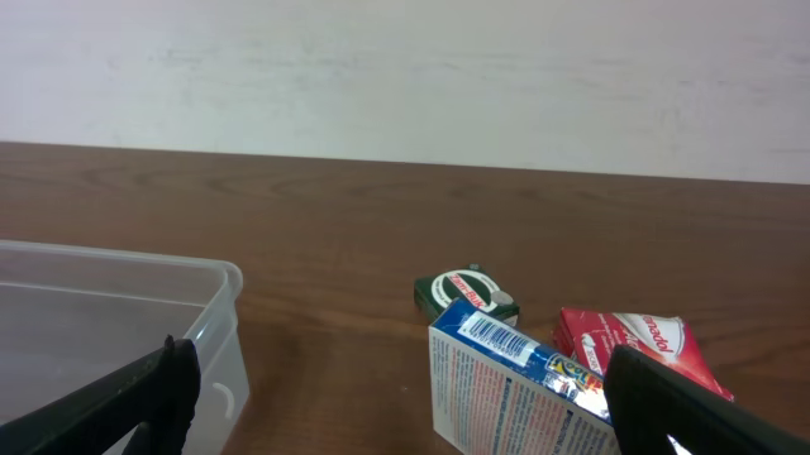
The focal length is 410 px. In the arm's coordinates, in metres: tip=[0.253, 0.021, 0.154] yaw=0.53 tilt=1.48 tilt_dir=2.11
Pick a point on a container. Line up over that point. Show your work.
Container: pixel (57, 324)
Spot straight below the gripper: below the image
Gap right in the image ≈ -0.293 m
Gap up in the image ≈ 0.184 m
Image right, in the arm's axes = (cos(yaw), sin(yaw)) = (cos(0.53), sin(0.53)) = (0.863, 0.506)
Image up, in the arm's axes = (-sin(yaw), cos(yaw)) = (-0.506, 0.863)
Move = gap right * image right + gap up * image up = -0.293 * (0.863, 0.506) + 0.184 * (-0.506, 0.863) = (-0.346, 0.011) m
Target = tip + move = (0.253, 0.021) + (-0.346, 0.011) = (-0.093, 0.032) m
Distance to move = sqrt((-0.346)^2 + 0.011^2) = 0.346 m
Already lined up (within 0.02 m)? 0.346 >= 0.02, so no
